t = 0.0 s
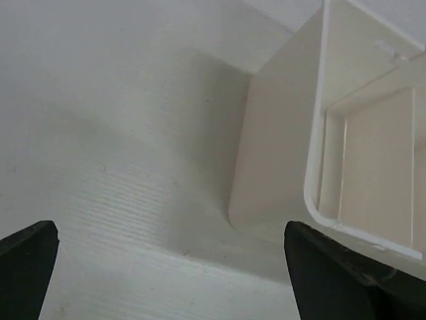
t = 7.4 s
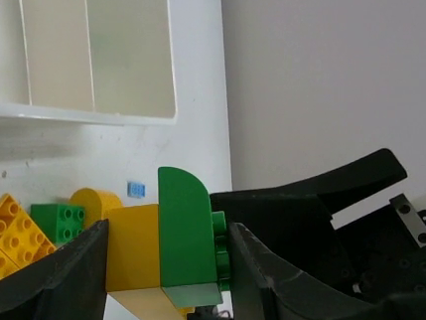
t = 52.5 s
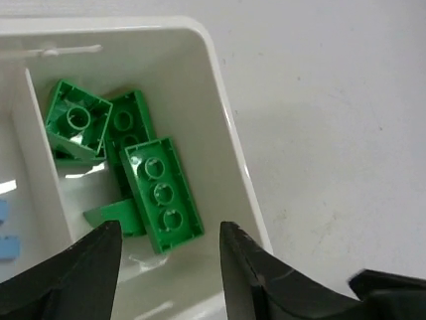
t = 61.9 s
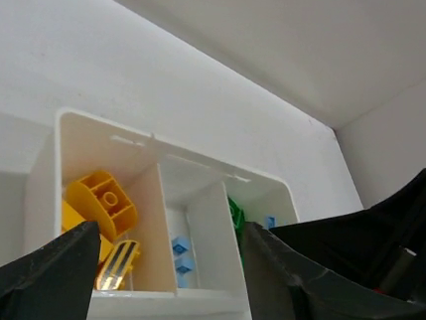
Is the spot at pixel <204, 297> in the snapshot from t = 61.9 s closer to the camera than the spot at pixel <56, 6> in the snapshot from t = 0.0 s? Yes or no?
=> no
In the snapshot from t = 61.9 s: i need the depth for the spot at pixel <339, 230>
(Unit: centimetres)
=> 26.7 cm
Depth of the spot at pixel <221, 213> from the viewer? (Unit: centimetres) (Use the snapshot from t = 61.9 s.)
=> 40.8 cm
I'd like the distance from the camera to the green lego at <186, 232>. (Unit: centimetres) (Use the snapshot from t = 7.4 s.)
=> 13.7 cm
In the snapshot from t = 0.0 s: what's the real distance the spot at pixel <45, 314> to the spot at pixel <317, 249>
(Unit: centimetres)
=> 15.6 cm
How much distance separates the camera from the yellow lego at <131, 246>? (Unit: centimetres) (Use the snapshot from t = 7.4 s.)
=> 13.5 cm
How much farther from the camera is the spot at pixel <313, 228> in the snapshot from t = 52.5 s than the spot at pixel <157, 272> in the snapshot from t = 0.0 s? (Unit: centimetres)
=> 11.9 cm
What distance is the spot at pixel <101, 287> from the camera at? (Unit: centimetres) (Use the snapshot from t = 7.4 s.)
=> 11.8 cm
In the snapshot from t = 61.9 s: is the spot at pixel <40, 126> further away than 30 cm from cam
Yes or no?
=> yes
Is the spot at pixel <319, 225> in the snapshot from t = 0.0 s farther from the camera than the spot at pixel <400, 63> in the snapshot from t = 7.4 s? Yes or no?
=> no
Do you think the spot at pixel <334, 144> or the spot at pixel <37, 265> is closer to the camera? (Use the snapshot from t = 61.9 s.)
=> the spot at pixel <37, 265>
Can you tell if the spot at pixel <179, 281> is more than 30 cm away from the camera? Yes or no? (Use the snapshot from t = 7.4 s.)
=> no
